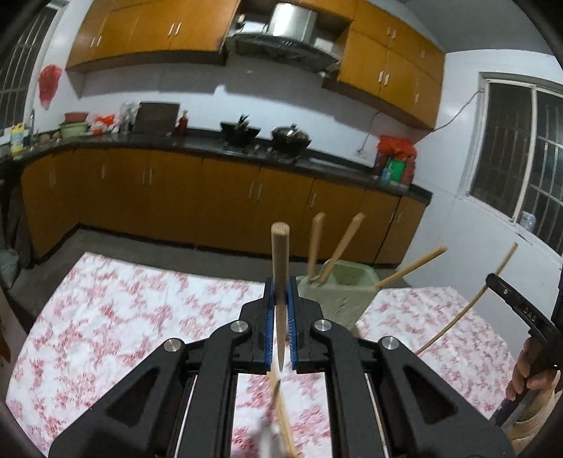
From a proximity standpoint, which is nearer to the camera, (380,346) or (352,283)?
(380,346)

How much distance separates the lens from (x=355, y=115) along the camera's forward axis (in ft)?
5.947

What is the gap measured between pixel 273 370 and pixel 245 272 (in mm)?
1237

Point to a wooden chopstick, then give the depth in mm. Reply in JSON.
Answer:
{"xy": [279, 260], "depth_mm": 102}

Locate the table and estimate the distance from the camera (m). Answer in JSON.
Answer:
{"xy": [105, 317], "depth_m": 0.260}

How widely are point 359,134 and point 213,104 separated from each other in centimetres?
139.1

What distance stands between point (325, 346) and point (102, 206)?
6.046ft

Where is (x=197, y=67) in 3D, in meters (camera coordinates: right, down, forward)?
(-0.731, -1.413, 1.406)

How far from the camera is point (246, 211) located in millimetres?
1482

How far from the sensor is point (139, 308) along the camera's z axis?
0.311 meters

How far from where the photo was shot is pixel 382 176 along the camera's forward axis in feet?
6.089

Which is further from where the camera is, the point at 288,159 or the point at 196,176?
the point at 288,159

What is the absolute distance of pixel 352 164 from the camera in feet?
6.602

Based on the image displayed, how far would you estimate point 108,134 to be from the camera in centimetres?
130.9

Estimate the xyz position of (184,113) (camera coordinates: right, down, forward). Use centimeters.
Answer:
(-82.4, -98.6, 154.1)

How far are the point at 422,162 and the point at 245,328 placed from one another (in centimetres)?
235.3

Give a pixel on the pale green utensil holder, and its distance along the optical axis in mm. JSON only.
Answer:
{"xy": [337, 296], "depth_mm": 301}

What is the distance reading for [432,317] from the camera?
1.551ft

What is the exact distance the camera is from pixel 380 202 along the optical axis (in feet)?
5.289

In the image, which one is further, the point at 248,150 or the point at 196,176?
the point at 248,150
